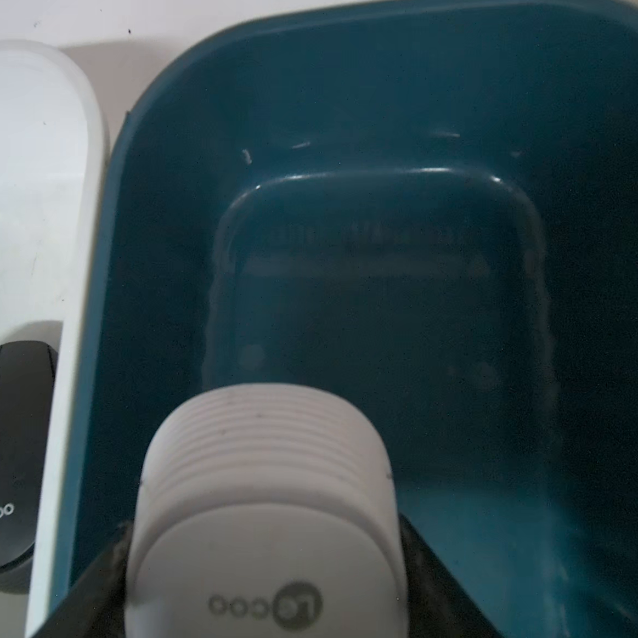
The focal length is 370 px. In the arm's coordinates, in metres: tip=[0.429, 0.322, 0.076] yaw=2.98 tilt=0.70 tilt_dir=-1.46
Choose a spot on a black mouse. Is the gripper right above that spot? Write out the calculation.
Black mouse: at (2, 403)
Spot straight below the gripper: (300, 488)
Offset right in the image: about -0.121 m
Offset up in the image: about 0.030 m
Image right, in the arm's axes = (cos(yaw), sin(yaw)) = (cos(2.98), sin(2.98)) = (-0.987, 0.161)
Image up, in the arm's axes = (-sin(yaw), cos(yaw)) = (-0.161, -0.987)
Move = offset right * image right + offset up * image up = -0.121 * (-0.987, 0.161) + 0.030 * (-0.161, -0.987) = (0.115, -0.049) m
Target = tip + move = (0.429, 0.322) + (0.115, -0.049) = (0.544, 0.273) m
Length of the move = sqrt(0.115^2 + (-0.049)^2) = 0.125 m
Lined up (within 0.02 m)? 0.125 >= 0.02, so no
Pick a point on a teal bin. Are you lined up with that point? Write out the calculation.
Teal bin: at (433, 209)
Spot straight below the gripper: (300, 488)
Offset right in the image: about 0.058 m
Offset up in the image: about 0.107 m
Image right, in the arm's axes = (cos(yaw), sin(yaw)) = (cos(2.98), sin(2.98)) = (-0.987, 0.161)
Image up, in the arm's axes = (-sin(yaw), cos(yaw)) = (-0.161, -0.987)
Move = offset right * image right + offset up * image up = 0.058 * (-0.987, 0.161) + 0.107 * (-0.161, -0.987) = (-0.074, -0.096) m
Target = tip + move = (0.429, 0.322) + (-0.074, -0.096) = (0.355, 0.226) m
Length of the move = sqrt((-0.074)^2 + (-0.096)^2) = 0.121 m
Lined up (within 0.02 m)? 0.121 >= 0.02, so no
